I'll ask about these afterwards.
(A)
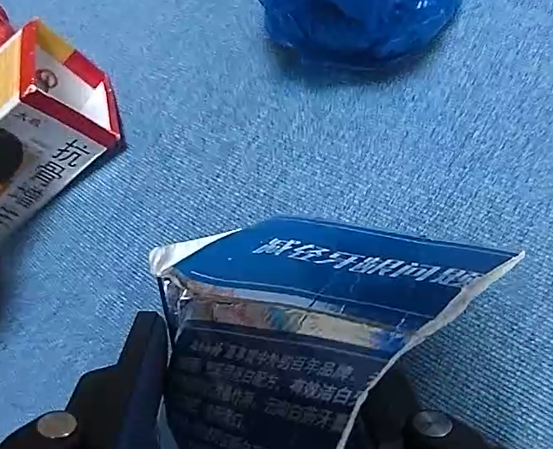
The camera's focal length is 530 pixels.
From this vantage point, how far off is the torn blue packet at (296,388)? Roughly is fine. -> The distance between the lens and the torn blue packet at (296,388) is 9 centimetres.
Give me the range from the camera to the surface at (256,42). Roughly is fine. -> The surface at (256,42) is at a depth of 19 centimetres.
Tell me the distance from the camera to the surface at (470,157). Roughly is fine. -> The surface at (470,157) has a depth from the camera of 14 centimetres.
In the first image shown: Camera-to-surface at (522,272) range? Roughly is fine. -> Seen from the camera, the surface at (522,272) lies at a depth of 12 centimetres.
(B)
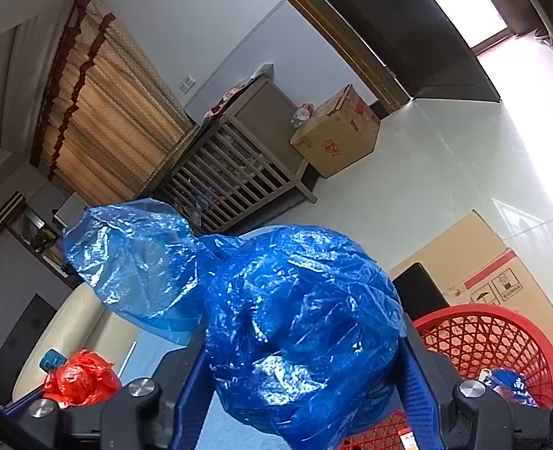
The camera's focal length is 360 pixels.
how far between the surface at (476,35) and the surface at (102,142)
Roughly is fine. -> Going straight from the surface at (476,35) to the surface at (102,142) covers 392 centimetres.
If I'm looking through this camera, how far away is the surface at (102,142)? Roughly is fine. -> Measured from the camera, the surface at (102,142) is 374 centimetres away.
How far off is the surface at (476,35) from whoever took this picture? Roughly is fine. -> The distance from the camera to the surface at (476,35) is 209 centimetres.
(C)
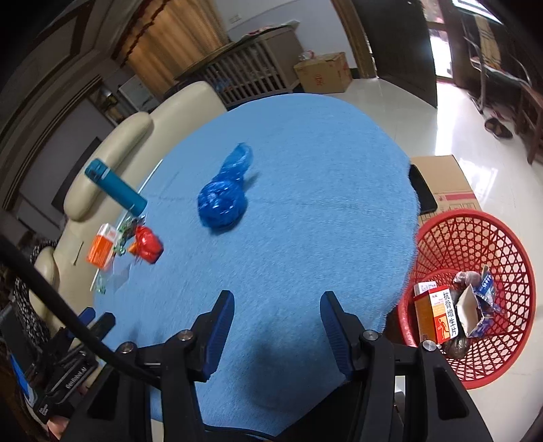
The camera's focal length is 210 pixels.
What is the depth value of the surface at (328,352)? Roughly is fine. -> From where the picture was taken, the surface at (328,352) is about 17 centimetres away.
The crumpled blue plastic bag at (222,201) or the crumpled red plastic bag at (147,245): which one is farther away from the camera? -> Comparing the crumpled blue plastic bag at (222,201) with the crumpled red plastic bag at (147,245), the object at greater depth is the crumpled red plastic bag.
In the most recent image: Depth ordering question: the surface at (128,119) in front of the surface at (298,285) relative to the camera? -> No.
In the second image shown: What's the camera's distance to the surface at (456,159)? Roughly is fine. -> The distance from the camera to the surface at (456,159) is 152 centimetres.
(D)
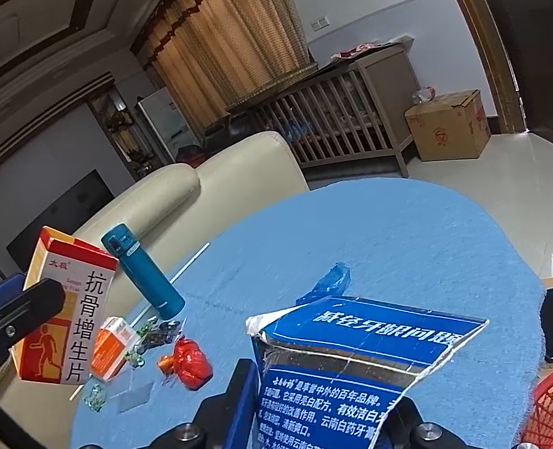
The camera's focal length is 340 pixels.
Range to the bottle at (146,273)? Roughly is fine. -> The estimated depth of the bottle at (146,273) from the camera is 66 centimetres.
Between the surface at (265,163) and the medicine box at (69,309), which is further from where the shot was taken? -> Checking the medicine box at (69,309) against the surface at (265,163), the farther from the camera turns out to be the surface at (265,163).
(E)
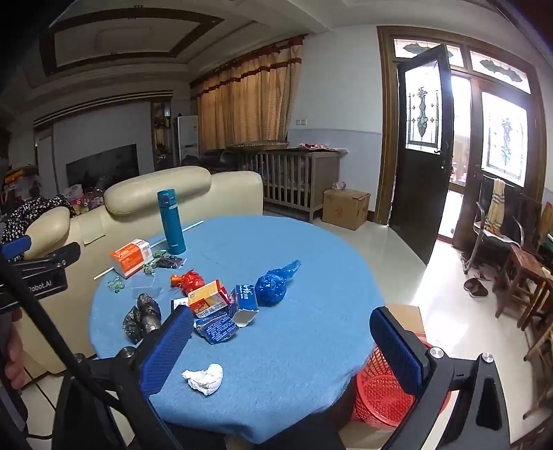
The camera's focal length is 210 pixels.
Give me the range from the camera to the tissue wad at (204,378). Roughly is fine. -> The camera is separated from the tissue wad at (204,378) by 28 centimetres.
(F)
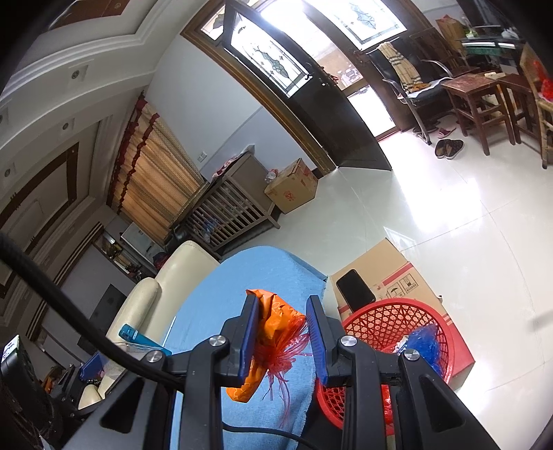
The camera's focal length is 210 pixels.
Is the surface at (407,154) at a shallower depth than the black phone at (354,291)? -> No.
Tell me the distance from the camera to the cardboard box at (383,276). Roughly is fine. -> The distance from the camera to the cardboard box at (383,276) is 54 centimetres.
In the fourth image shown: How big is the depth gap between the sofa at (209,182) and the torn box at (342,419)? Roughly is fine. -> From the viewpoint, the sofa at (209,182) is farther than the torn box at (342,419) by approximately 97 centimetres.
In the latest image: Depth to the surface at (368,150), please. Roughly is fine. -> The camera sees the surface at (368,150) at a depth of 166 centimetres.
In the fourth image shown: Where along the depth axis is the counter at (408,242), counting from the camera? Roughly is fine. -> The counter at (408,242) lies at roughly 51 centimetres from the camera.
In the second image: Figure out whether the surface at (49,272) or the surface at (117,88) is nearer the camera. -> Checking the surface at (117,88) against the surface at (49,272), the one with less depth is the surface at (117,88).
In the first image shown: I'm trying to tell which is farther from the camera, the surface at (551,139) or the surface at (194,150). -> Of the surface at (551,139) and the surface at (194,150), the one sitting further away is the surface at (194,150).
